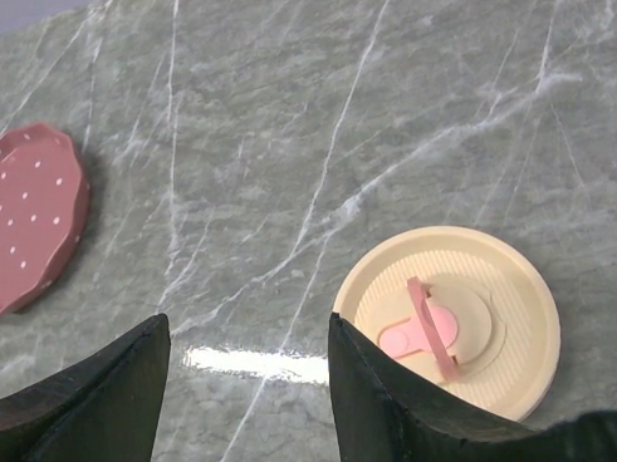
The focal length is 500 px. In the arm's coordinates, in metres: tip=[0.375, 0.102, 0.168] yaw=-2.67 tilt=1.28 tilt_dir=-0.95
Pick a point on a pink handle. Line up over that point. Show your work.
Pink handle: at (447, 367)
Going straight down, the gripper lands at: (385, 389)
Error right in the image ≈ 0.039 m
Error up in the image ≈ 0.005 m
Image right, in the arm's axes = (cos(yaw), sin(yaw)) = (cos(-2.67), sin(-2.67)) = (-0.891, -0.454)
Image up, in the arm's axes = (-sin(yaw), cos(yaw)) = (0.454, -0.891)
Move = error right × image right + error up × image up = 0.039 × (-0.891, -0.454) + 0.005 × (0.454, -0.891) = (-0.032, -0.022) m
Goal = tip + move = (0.375, 0.102) + (-0.032, -0.022) = (0.343, 0.080) m
Length of the move = √((-0.032)² + (-0.022)²) = 0.039 m
Lined up before moving (within 0.02 m)? 0.039 ≥ 0.02, so no
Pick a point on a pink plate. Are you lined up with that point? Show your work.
Pink plate: at (15, 219)
Going straight down, the gripper lands at: (385, 389)
Error right in the image ≈ -0.334 m
Error up in the image ≈ 0.176 m
Image right, in the arm's axes = (cos(yaw), sin(yaw)) = (cos(-2.67), sin(-2.67)) = (-0.891, -0.454)
Image up, in the arm's axes = (-sin(yaw), cos(yaw)) = (0.454, -0.891)
Move = error right × image right + error up × image up = -0.334 × (-0.891, -0.454) + 0.176 × (0.454, -0.891) = (0.377, -0.005) m
Goal = tip + move = (0.375, 0.102) + (0.377, -0.005) = (0.752, 0.097) m
Length of the move = √(0.377² + (-0.005)²) = 0.377 m
Lined up (within 0.02 m)? 0.377 ≥ 0.02, so no
